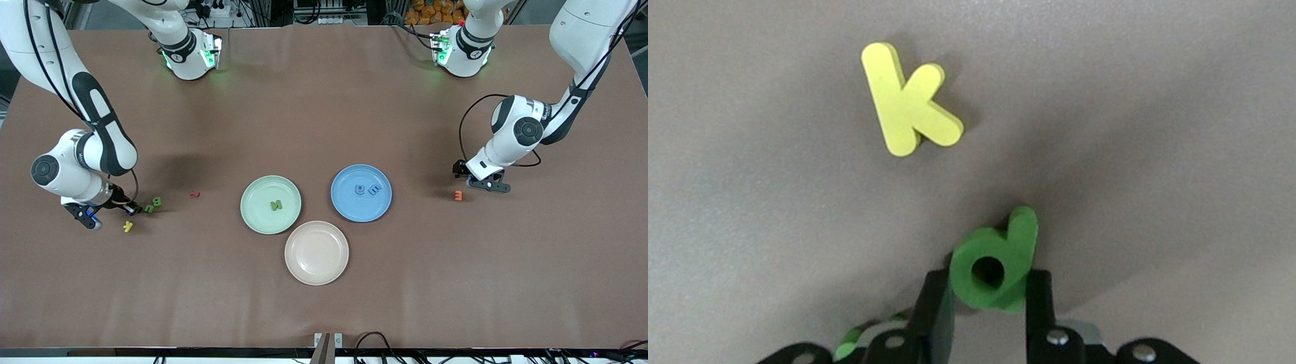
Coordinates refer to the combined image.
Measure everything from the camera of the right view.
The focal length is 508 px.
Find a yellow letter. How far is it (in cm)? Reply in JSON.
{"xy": [906, 99], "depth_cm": 14.4}
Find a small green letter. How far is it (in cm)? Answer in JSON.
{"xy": [990, 267], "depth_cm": 15.6}
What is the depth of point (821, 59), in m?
0.150
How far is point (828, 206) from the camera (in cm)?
15.7
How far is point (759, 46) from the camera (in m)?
0.149
